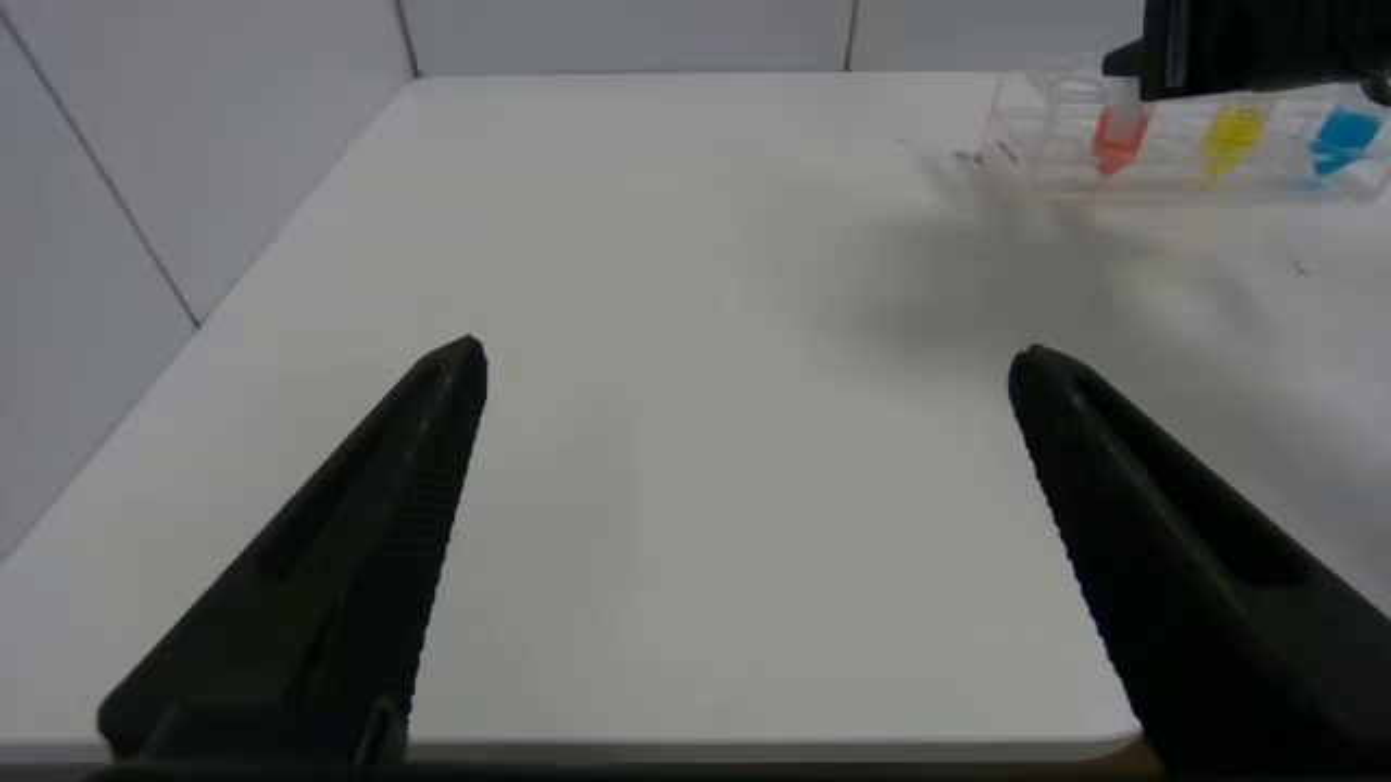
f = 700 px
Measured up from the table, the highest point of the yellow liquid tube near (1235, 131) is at 1.8 inches.
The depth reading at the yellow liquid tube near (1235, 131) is 17.2 inches.
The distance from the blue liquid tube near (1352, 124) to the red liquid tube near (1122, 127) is 5.3 inches.
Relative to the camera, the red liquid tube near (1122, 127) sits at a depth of 17.5 inches.
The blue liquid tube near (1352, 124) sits 17.0 inches from the camera.
